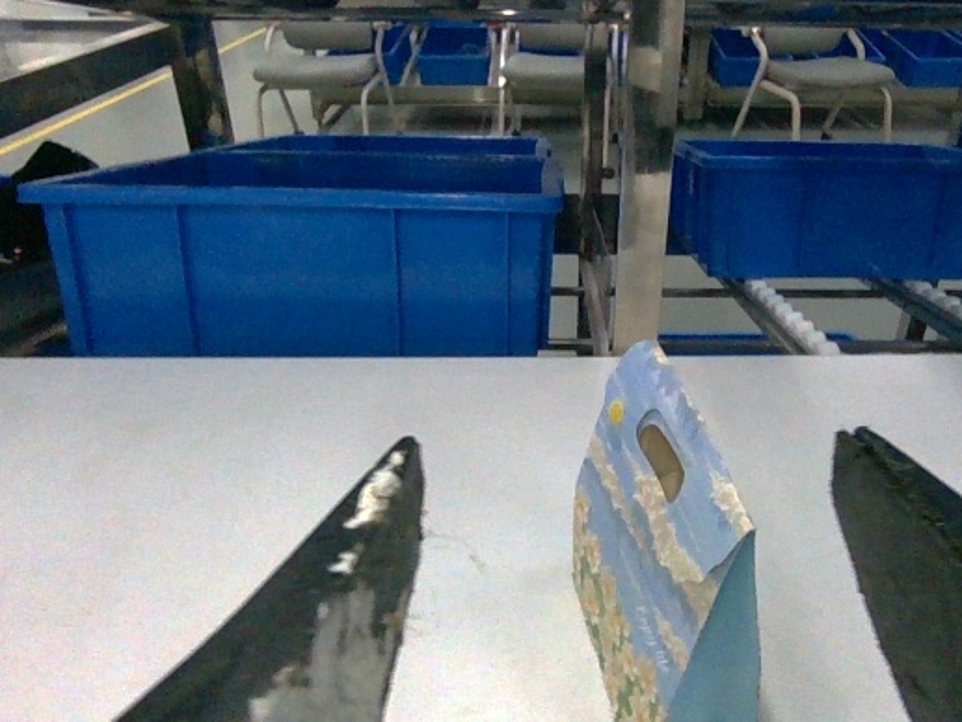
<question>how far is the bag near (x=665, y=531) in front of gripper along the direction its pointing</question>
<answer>approx. 13.4 centimetres</answer>
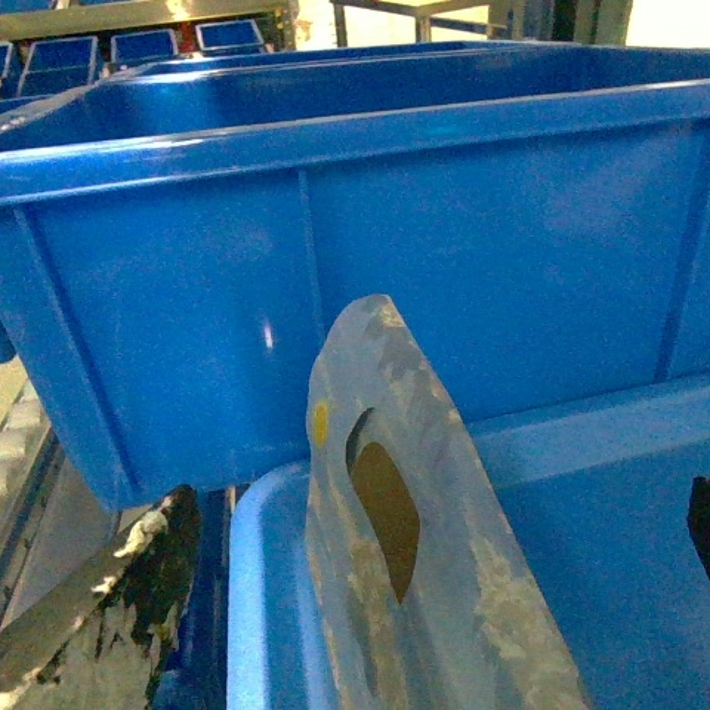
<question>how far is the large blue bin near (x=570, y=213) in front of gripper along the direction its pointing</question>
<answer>approx. 19.5 centimetres</answer>
